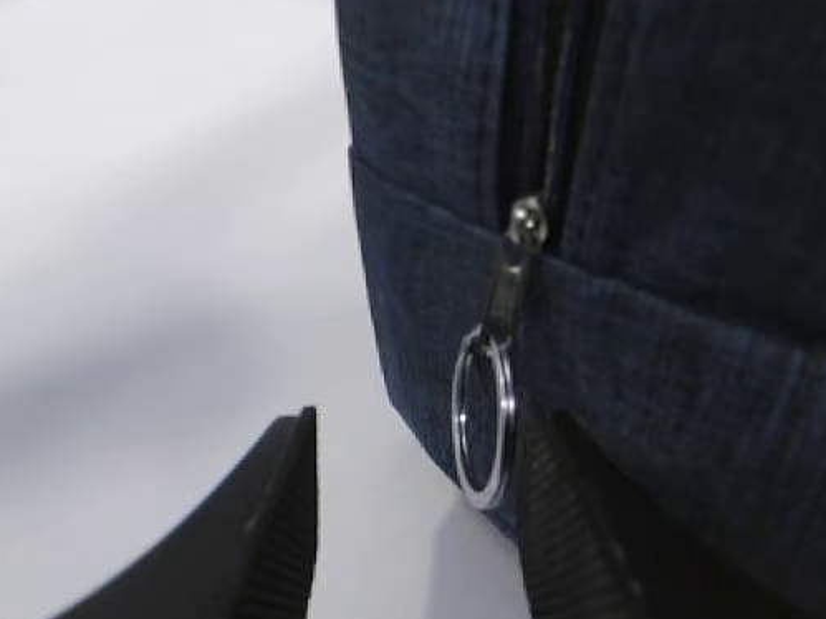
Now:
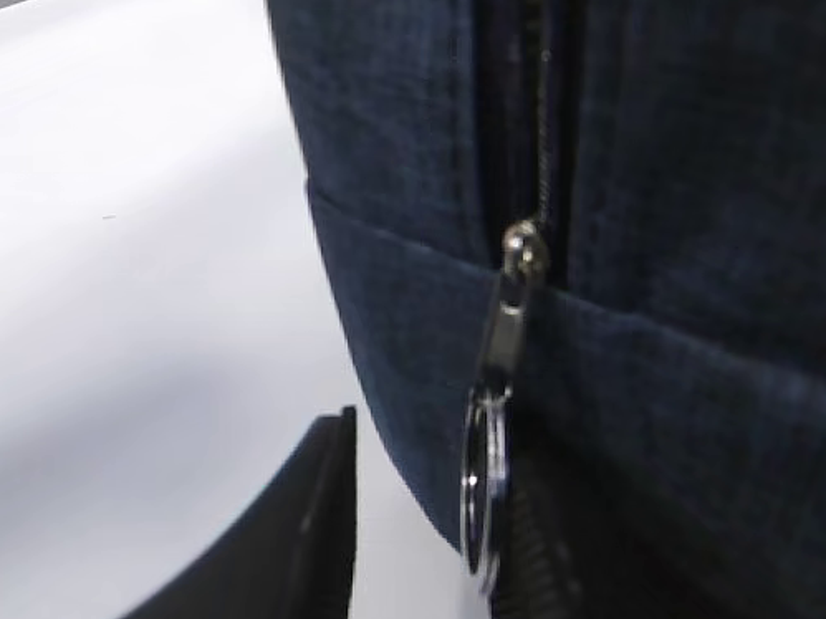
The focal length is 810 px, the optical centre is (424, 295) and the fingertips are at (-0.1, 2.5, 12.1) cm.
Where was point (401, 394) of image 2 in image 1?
[413, 339]
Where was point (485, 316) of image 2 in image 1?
[489, 275]
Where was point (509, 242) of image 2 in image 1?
[515, 212]
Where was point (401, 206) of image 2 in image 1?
[429, 174]
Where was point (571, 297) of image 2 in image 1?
[562, 262]
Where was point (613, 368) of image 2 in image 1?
[593, 324]
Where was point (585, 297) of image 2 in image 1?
[573, 263]
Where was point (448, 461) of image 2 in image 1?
[446, 401]
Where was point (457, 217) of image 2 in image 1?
[475, 187]
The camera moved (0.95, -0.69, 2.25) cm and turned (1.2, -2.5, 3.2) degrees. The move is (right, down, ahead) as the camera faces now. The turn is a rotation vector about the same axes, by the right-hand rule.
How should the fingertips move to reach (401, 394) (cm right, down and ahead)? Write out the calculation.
Match in image 1: (413, 339)
Lens distortion: small
With the camera's turn undone = (413, 339) rotated by (-1.2, 2.5, -3.2) degrees = (451, 356)
Parallax in x = 451 - 401 = 50 px
Pixels from centre = 451 - 424 = 27 px
Depth = (focal length * move right - pixels from centre * move ahead) / parallax = (810 * 0.95 - 27 * 2.25) / 50 = (769.5 - 60.75) / 50 = 708.75 / 50 = 14.2 cm
Right of the camera = (x - centre x) * depth / focal length = (401 - 424) * 14.2 / 810 = -0.4 cm
Down from the camera = (y - centre y) * depth / focal length = (394 - 295) * 14.2 / 810 = 1.7 cm
Offset = (right, down, depth) - fingertips = (-0.4, 1.7, 14.2) - (-0.1, 2.5, 12.1) = (-0.3, -0.8, 2.1) cm
Would closing now pinch that exact spot? no
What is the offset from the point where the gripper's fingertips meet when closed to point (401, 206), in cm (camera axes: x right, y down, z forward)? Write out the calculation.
Match in image 1: (429, 174)
Lens distortion: small
With the camera's turn undone = (429, 174) rotated by (-1.2, 2.5, -3.2) degrees = (458, 190)
Parallax in x = 458 - 401 = 57 px
Pixels from centre = 458 - 424 = 34 px
Depth = (focal length * move right - pixels from centre * move ahead) / parallax = (810 * 0.95 - 34 * 2.25) / 57 = (769.5 - 76.5) / 57 = 693 / 57 = 12.2 cm
Right of the camera = (x - centre x) * depth / focal length = (401 - 424) * 12.2 / 810 = -0.3 cm
Down from the camera = (y - centre y) * depth / focal length = (206 - 295) * 12.2 / 810 = -1.3 cm
Offset = (right, down, depth) - fingertips = (-0.3, -1.3, 12.2) - (-0.1, 2.5, 12.1) = (-0.2, -3.8, 0.1) cm
Would closing now pinch that exact spot? no
